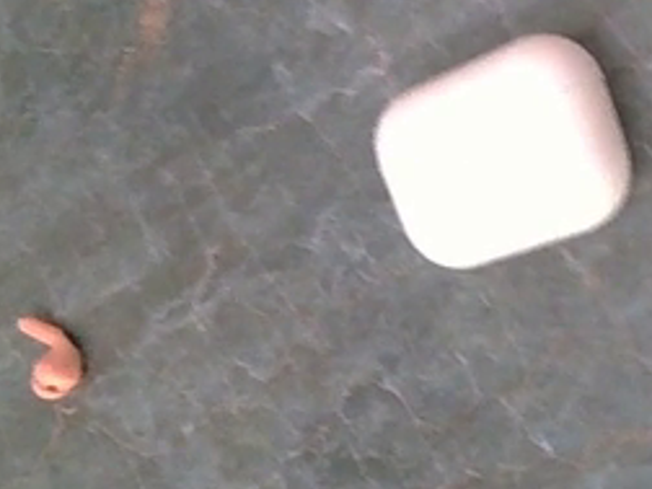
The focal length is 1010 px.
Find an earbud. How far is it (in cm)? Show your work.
Pixel: (55, 360)
Edges: (47, 320), (62, 396)
Size in pixels = sqrt((62 - 47)**2 + (396 - 320)**2) = 77 px
Actual size ~ 2.7 cm
Depth = focal length * actual size / size in pixels = 1010 * 2.7 / 77 = 35.4 cm
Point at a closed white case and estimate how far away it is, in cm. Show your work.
Pixel: (505, 148)
Edges: (469, 61), (535, 246)
Size in pixels = sqrt((535 - 469)**2 + (246 - 61)**2) = 196 px
Actual size ~ 4.4 cm
Depth = focal length * actual size / size in pixels = 1010 * 4.4 / 196 = 22.7 cm
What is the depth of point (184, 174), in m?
0.305
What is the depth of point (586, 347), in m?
0.243
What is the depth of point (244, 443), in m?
0.312
